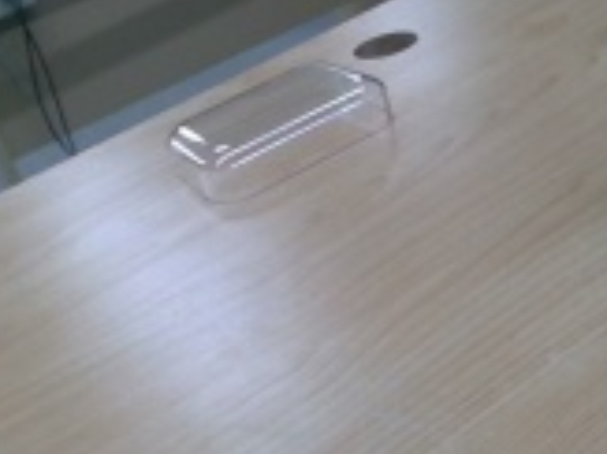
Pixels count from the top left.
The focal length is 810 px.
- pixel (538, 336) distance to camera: 322 mm
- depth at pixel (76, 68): 1473 mm
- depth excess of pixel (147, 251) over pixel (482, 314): 127 mm
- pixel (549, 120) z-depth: 464 mm
